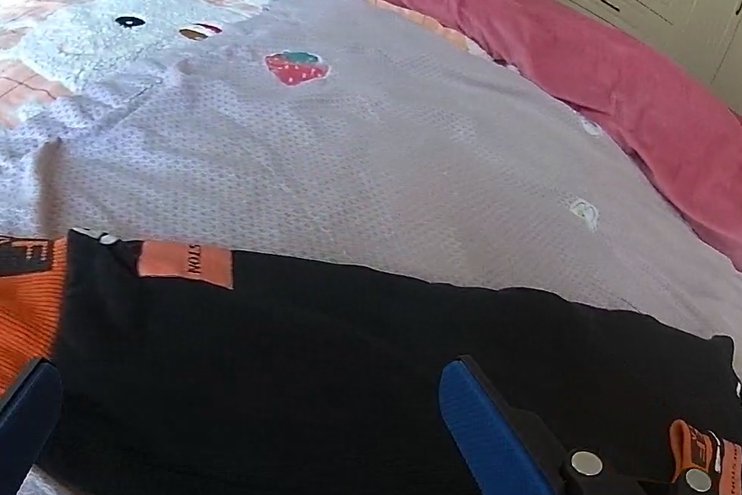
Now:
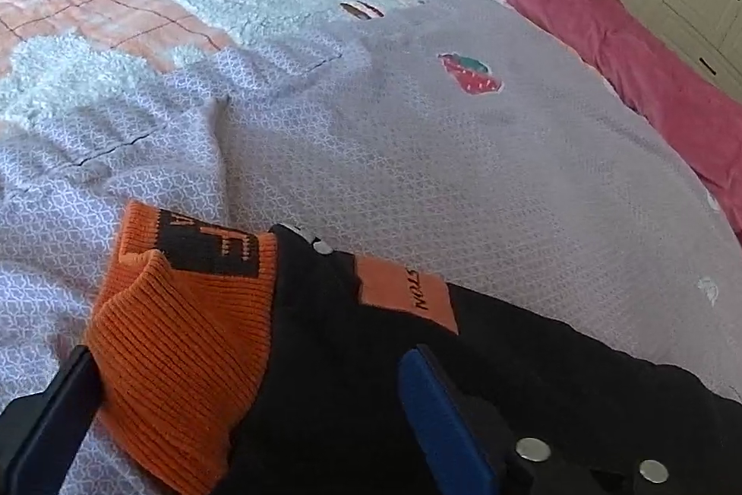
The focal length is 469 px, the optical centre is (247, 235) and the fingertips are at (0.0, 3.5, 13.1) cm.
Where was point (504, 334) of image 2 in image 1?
[288, 284]
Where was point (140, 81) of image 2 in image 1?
out of view
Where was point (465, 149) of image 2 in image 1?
[274, 136]
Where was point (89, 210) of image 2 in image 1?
out of view
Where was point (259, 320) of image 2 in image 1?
[52, 300]
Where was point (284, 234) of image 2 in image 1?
[73, 235]
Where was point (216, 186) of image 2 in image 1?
[35, 210]
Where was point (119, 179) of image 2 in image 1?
out of view
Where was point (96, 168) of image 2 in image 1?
out of view
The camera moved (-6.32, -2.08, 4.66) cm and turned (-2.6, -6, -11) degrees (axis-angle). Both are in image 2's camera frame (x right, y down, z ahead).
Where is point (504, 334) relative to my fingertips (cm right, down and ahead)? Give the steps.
Match in image 1: (288, 284)
Lens distortion: too large to triangulate
Depth ~ 15.9 cm
Right of the camera ~ 9.9 cm
Down from the camera ~ 3.8 cm
Offset = (right, down, depth) - fingertips = (9.9, 3.8, 15.9) - (0.0, 3.5, 13.1) = (9.9, 0.3, 2.8) cm
Would closing now pinch that exact spot? no
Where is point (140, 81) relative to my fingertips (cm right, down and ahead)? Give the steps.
Match in image 1: out of view, so can't triangulate
Depth ~ 22.4 cm
Right of the camera ~ -5.4 cm
Down from the camera ~ -7.8 cm
Offset = (right, down, depth) - fingertips = (-5.4, -7.8, 22.4) - (0.0, 3.5, 13.1) = (-5.4, -11.3, 9.3) cm
Would closing now pinch that exact spot? no
